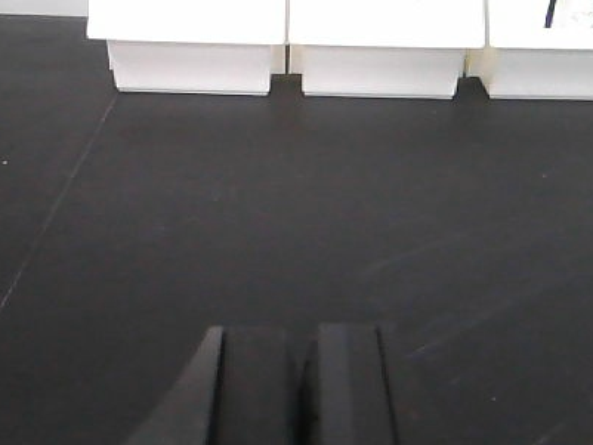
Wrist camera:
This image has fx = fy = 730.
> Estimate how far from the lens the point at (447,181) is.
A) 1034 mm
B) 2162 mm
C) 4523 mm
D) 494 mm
D
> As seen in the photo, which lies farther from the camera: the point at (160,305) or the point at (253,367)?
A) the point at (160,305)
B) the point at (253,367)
A
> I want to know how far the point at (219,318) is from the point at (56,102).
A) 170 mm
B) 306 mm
B
